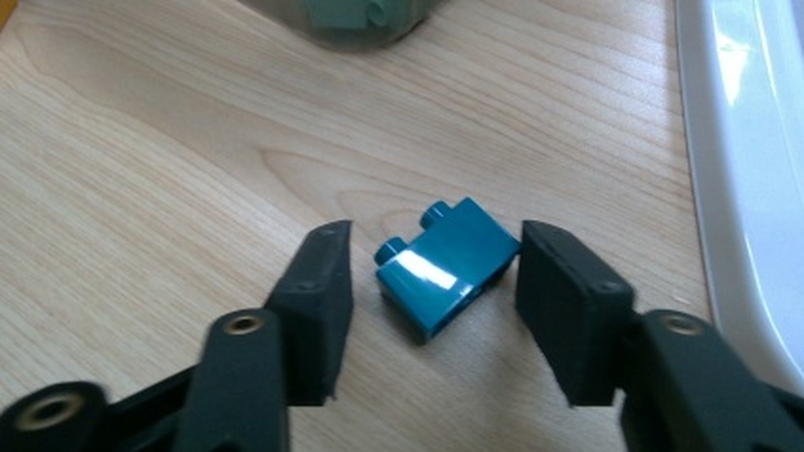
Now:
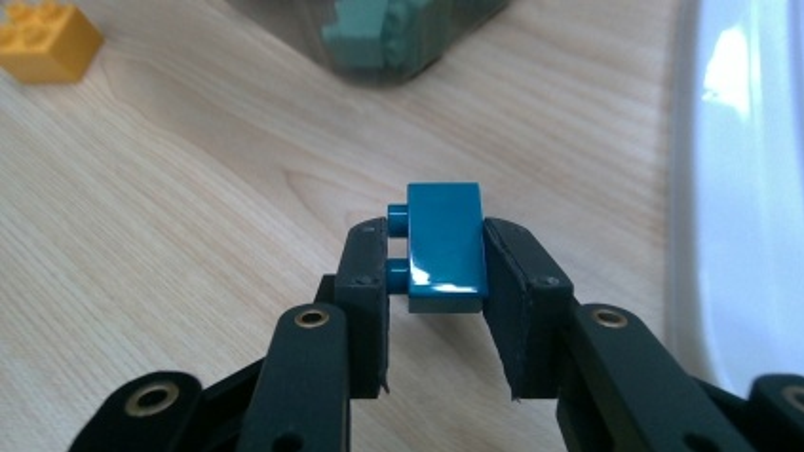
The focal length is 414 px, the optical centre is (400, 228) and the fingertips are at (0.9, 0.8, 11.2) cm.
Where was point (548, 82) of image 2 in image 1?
[547, 42]
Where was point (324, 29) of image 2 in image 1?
out of view
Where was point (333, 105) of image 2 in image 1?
[310, 73]
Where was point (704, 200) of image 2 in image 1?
[734, 163]
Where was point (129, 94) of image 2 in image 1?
[55, 66]
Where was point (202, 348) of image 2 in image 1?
[175, 365]
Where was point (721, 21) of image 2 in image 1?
out of view
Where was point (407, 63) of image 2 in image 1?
[393, 24]
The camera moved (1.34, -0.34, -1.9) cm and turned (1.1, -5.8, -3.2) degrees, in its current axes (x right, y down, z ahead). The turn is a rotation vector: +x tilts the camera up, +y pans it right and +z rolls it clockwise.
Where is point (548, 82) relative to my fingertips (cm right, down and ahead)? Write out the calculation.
Match in image 1: (547, 42)
Lens distortion: small
Without the rotation = (547, 42) rotated by (-1.1, 5.8, 3.2) degrees = (605, 54)
Disparity in x = 605 - 548 = 57 px
Pixels from centre = 605 - 400 = 205 px
Depth = (focal length * move right - pixels from centre * move ahead) / disparity = (414 * 1.34 - 205 * (-1.9)) / 57 = (554.76 - (-389.5)) / 57 = 944.26 / 57 = 16.6 cm
Right of the camera = (x - centre x) * depth / focal length = (548 - 400) * 16.6 / 414 = 5.9 cm
Down from the camera = (y - centre y) * depth / focal length = (82 - 228) * 16.6 / 414 = -5.9 cm
Offset = (right, down, depth) - fingertips = (5.9, -5.9, 16.6) - (0.9, 0.8, 11.2) = (5.0, -6.7, 5.4) cm
Between the fingers? no
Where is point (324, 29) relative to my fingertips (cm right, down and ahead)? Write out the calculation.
Match in image 1: out of view, so can't triangulate
Estimated depth ≈ 14.5 cm
Right of the camera = (x - centre x) * depth / focal length = (324 - 400) * 14.5 / 414 = -2.7 cm
Down from the camera = (y - centre y) * depth / focal length = (29 - 228) * 14.5 / 414 = -7.0 cm
Offset = (right, down, depth) - fingertips = (-2.7, -7.0, 14.5) - (0.9, 0.8, 11.2) = (-3.6, -7.8, 3.3) cm
Between the fingers? no
